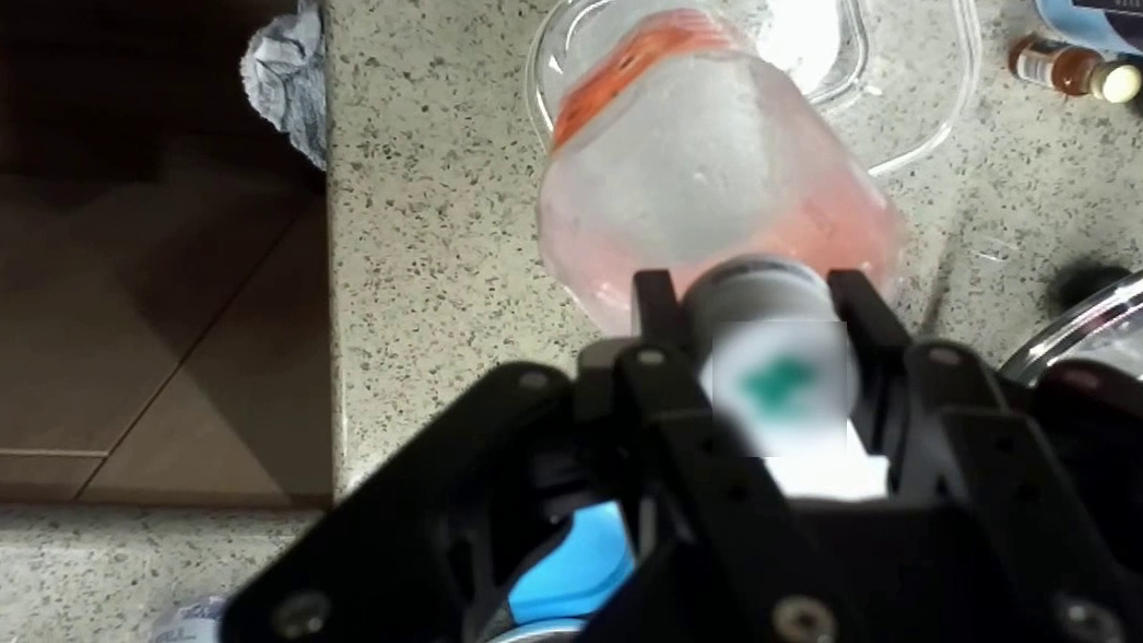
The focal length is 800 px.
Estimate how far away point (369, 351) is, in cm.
47.3
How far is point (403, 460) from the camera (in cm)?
10.1
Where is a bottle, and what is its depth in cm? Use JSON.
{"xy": [1065, 67], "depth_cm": 40.6}
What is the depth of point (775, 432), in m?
0.143
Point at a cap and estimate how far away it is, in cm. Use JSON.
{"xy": [1114, 86], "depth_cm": 38.1}
